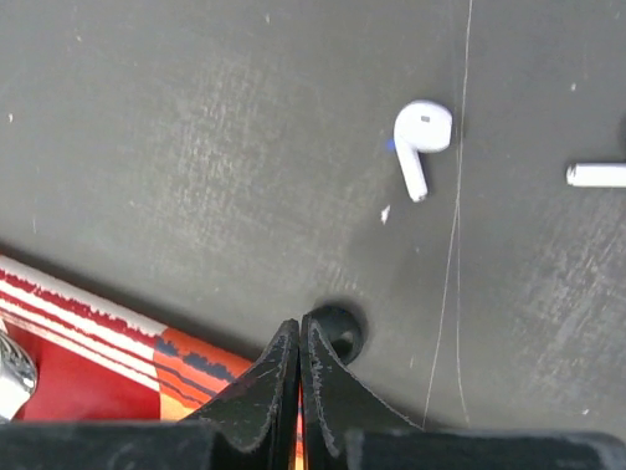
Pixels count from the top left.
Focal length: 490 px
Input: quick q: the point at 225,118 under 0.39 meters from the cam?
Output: yes
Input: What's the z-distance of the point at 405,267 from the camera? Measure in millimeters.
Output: about 178 millimeters
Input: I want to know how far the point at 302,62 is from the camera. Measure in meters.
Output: about 0.170 meters
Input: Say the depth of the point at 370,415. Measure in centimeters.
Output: about 7.7 centimeters
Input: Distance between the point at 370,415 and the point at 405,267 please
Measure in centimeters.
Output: about 10.5 centimeters
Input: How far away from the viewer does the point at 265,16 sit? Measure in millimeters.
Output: about 170 millimeters
